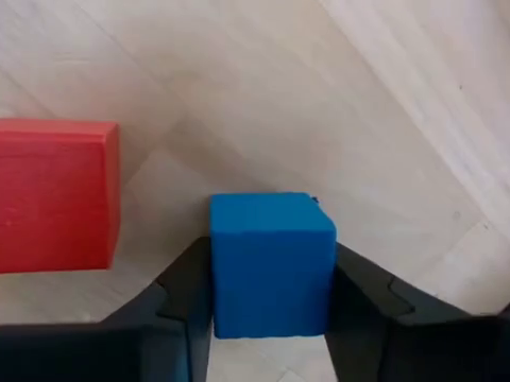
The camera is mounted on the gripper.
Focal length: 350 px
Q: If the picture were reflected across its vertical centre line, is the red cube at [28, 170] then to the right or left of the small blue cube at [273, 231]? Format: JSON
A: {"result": "right"}
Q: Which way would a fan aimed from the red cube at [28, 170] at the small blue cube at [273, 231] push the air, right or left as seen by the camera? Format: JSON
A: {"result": "right"}
